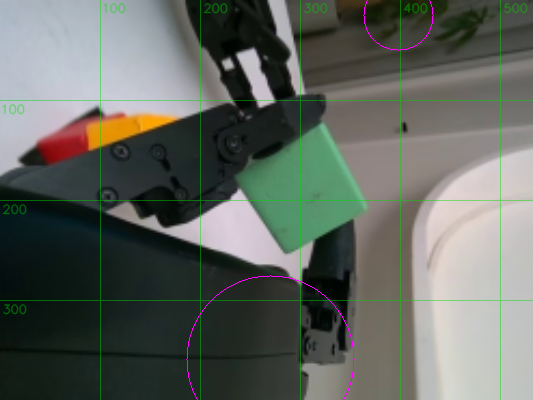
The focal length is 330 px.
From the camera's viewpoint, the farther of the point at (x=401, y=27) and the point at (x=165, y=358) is the point at (x=401, y=27).
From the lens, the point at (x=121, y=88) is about 12.5 in away.
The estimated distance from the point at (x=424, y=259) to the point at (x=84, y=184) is 28.1 in.
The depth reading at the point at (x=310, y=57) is 81.2 in.
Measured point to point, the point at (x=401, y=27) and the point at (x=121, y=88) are 74.2 in apart.
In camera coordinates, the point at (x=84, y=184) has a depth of 2.7 in.
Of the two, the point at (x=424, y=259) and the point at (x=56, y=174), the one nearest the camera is the point at (x=56, y=174).
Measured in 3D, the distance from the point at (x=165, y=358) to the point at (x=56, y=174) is 1.7 in.
